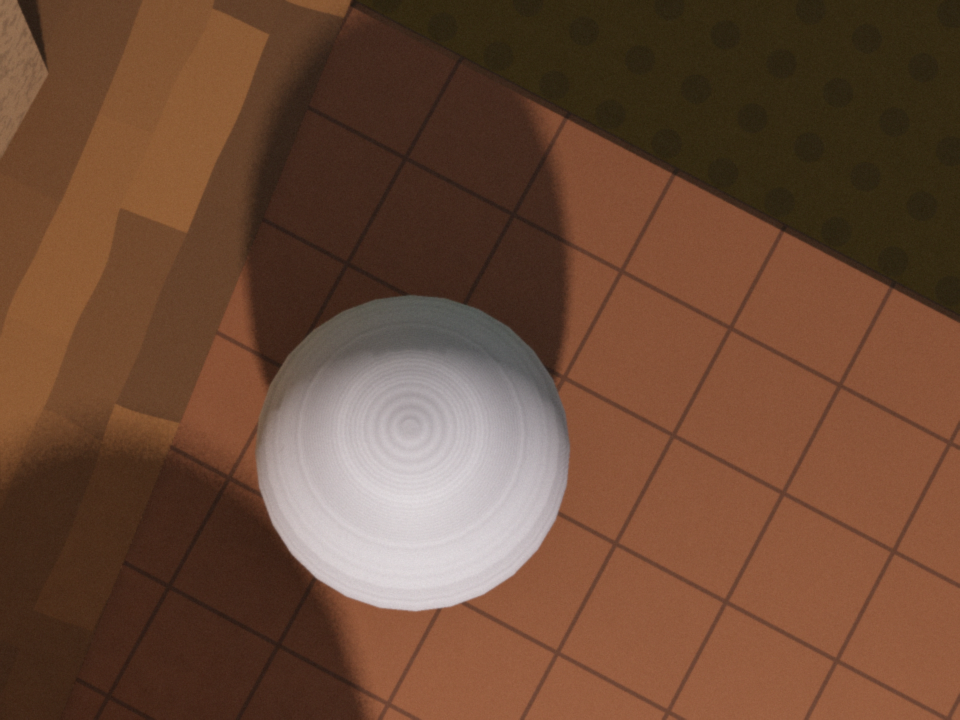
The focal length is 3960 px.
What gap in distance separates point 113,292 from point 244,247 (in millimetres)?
26

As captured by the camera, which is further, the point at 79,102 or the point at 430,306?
the point at 79,102

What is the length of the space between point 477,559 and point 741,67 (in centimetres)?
99.6

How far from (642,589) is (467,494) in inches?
2.47

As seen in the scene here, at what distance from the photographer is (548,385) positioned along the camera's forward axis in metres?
0.706

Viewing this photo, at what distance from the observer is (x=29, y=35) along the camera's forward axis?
0.725m

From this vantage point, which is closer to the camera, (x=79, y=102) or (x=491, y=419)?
(x=491, y=419)

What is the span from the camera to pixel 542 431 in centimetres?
69.8

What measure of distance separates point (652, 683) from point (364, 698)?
5.4 centimetres

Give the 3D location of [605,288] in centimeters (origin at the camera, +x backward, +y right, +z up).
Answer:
(-74.8, 2.4, 1.4)

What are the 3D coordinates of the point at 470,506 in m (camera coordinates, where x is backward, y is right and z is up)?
(-0.689, -0.002, -0.026)

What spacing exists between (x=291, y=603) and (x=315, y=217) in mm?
74

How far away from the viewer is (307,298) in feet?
2.453

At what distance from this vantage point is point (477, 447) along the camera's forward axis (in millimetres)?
688

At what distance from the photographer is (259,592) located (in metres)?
0.738

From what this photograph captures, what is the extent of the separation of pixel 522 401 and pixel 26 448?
0.104 meters

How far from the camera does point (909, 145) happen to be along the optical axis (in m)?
1.667

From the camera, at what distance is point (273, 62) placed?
75.5 cm

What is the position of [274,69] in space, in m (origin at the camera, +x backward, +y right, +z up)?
(-0.755, -0.039, 0.055)

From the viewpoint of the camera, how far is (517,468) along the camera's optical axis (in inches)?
27.26
